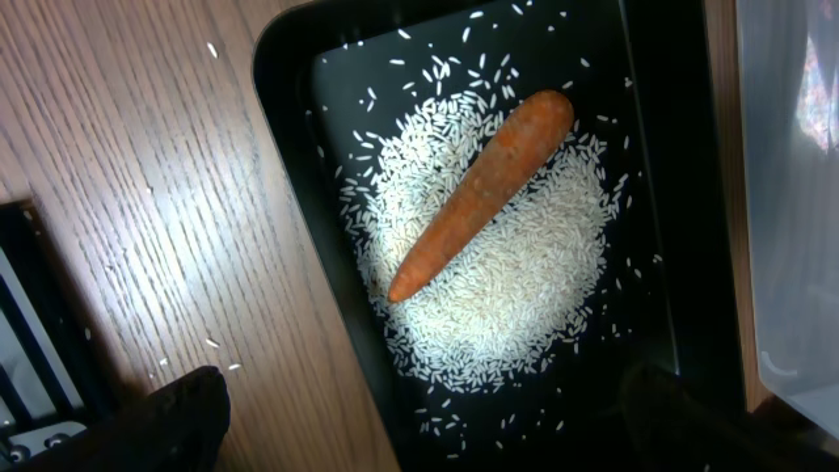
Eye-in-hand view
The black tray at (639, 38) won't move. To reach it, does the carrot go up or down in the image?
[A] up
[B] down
[A]
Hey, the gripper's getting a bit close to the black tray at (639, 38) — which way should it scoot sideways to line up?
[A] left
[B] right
[B]
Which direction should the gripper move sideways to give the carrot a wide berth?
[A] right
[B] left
[B]
